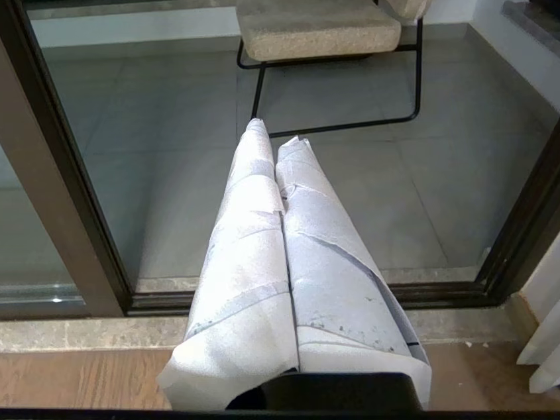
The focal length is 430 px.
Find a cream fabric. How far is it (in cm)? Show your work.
Position in the image: (311, 16)
Endpoints: (238, 21), (382, 10)
Apparent span = sqrt((382 - 238)^2 + (21 - 10)^2) = 144 px
Actual span ≈ 52.2 cm
Distance from the camera = focal length * actual span / apparent span = 430 * 52.2 / 144 = 155.9 cm
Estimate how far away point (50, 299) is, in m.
1.089
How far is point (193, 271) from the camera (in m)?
1.259
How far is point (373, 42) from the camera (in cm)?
147.5
